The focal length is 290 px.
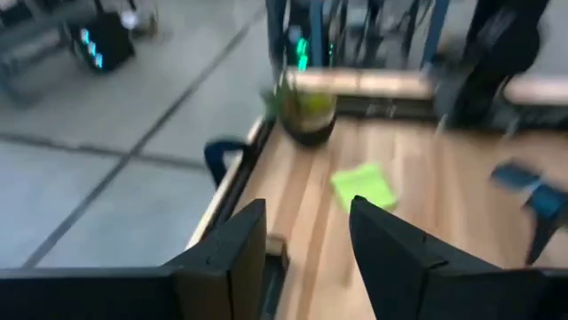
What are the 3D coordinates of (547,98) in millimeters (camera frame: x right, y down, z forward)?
(444, -109, 483)

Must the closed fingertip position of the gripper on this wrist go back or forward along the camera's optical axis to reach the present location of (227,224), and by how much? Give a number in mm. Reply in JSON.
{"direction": "back", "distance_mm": 28}

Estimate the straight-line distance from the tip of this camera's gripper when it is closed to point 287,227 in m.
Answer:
0.302

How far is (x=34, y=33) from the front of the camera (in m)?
2.691

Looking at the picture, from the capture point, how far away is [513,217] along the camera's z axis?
0.374 metres

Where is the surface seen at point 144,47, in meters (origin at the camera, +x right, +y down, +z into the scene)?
(-1.663, -1.349, 3.347)

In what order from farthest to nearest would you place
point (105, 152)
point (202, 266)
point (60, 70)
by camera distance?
point (60, 70) → point (105, 152) → point (202, 266)

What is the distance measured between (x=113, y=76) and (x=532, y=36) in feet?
10.781

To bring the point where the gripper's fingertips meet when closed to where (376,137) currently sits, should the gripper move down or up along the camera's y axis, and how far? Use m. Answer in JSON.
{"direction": "up", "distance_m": 0.065}

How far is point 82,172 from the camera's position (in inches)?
72.74

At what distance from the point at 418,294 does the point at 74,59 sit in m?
4.239

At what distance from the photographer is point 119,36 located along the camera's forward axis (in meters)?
2.968

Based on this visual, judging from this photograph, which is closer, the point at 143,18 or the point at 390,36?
the point at 390,36

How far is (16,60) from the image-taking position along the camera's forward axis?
9.502ft

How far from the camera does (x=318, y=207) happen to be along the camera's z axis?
42.1cm

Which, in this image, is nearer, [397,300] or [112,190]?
[397,300]

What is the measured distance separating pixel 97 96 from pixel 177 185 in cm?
160.4

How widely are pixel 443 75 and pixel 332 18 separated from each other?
166.9 cm

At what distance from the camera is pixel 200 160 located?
1806 mm

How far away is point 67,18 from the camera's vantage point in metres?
2.790

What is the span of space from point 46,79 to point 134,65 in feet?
3.042

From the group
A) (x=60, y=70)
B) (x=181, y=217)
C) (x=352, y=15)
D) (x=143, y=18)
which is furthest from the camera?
(x=143, y=18)

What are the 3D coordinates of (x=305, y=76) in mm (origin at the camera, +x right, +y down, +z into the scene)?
(48, -206, 691)

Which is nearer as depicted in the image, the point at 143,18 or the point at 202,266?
the point at 202,266

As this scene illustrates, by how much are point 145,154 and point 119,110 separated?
733mm

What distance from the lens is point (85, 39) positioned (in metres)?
2.726

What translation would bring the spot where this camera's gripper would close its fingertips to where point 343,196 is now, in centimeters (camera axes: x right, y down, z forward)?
(7.6, 3.0, 31.7)
